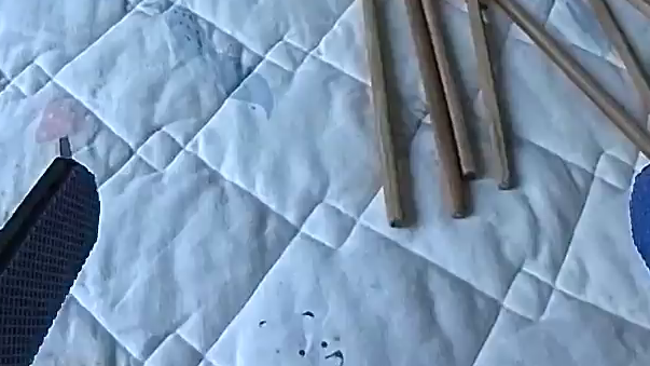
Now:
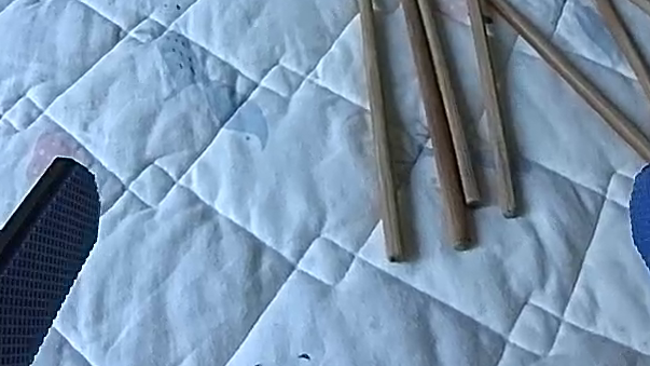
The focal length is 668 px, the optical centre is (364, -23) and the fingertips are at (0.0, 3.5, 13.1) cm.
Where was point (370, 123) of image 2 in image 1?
[371, 98]
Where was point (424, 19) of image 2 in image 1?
[423, 4]
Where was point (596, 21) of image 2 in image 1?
[587, 12]
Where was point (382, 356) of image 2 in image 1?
[383, 316]
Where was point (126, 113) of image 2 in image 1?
[134, 82]
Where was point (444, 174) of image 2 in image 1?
[442, 147]
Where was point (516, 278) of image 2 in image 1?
[510, 245]
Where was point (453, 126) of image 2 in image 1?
[450, 103]
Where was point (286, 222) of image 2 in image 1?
[290, 189]
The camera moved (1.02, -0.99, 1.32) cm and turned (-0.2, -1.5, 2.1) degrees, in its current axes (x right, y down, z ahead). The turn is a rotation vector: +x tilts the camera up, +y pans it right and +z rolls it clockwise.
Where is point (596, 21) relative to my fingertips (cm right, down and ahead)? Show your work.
Same point in image 1: (587, 12)
Lens distortion: small
Without the rotation = (587, 12) rotated by (0.2, 1.5, -2.1) degrees = (608, 1)
Shift in y = 1 − 21 = -20 px
Pixels from centre = 1 − (-23) = 24 px
Depth = (focal length × move down − pixels from centre × move ahead) ÷ shift = (668 × (-0.99) − 24 × 1.32) ÷ (-20) = (-661.32 − 31.68) ÷ (-20) = -693 ÷ (-20) = 34.6 cm
Right of the camera ≈ 12.6 cm
Down from the camera ≈ 2.4 cm
Offset = (right, down, depth) − fingertips = (12.6, 2.4, 34.6) − (0.0, 3.5, 13.1) = (12.6, -1.1, 21.5) cm
Would closing now pinch that exact spot? no
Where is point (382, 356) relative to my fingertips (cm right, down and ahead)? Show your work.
Same point in image 1: (383, 316)
Lens distortion: too large to triangulate
Estimated depth ≈ 19.3 cm
Right of the camera ≈ 0.6 cm
Down from the camera ≈ 12.4 cm
Offset = (right, down, depth) − fingertips = (0.6, 12.4, 19.3) − (0.0, 3.5, 13.1) = (0.6, 8.9, 6.2) cm
Would closing now pinch that exact spot? no
